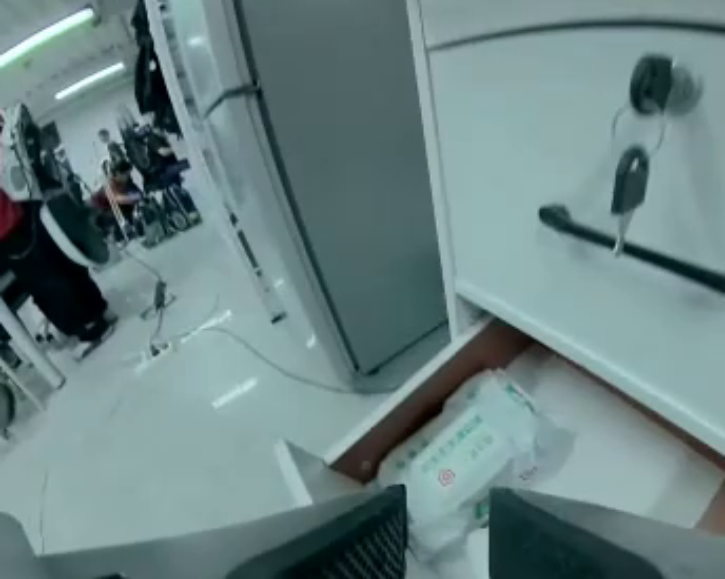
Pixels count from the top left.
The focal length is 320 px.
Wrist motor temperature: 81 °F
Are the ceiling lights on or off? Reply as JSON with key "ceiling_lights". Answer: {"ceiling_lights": "on"}
Camera distance of the packet at <475, 438> in centimeters? Roughly is fine. Answer: Roughly 30 centimetres.
How far is the drawer at <388, 415> from where the picture was taken in centimeters? Roughly is fine. Answer: It's roughly 31 centimetres from the lens.
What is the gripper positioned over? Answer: an open drawer
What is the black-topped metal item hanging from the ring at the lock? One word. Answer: Key
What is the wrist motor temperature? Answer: The wrist motor temperature is 81 °F.
